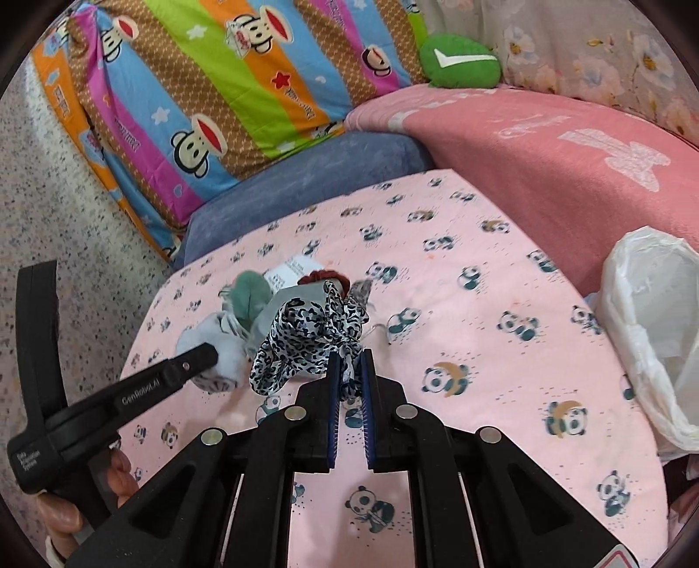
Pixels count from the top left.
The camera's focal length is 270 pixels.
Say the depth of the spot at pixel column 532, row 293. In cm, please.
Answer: 20.8
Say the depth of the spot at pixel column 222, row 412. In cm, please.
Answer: 23.4
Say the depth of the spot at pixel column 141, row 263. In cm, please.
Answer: 66.9
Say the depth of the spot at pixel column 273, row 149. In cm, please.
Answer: 84.7
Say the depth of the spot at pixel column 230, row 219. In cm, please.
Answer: 60.3
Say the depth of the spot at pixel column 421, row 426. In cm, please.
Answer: 7.1
